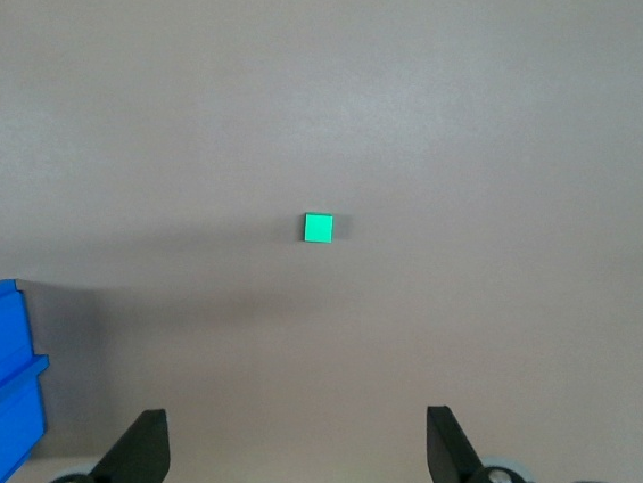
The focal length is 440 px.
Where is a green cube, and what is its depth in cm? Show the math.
Location: (318, 223)
Opposite edges: (318, 213), (318, 242)
Apparent size = 242 − 213 = 29 px
True size ≈ 3.7 cm
Distance from the camera = focal length × true size / apparent size = 440 × 3.7 / 29 = 56.1 cm
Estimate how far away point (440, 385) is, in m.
0.664
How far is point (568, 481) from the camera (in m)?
0.706
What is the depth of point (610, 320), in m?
0.649
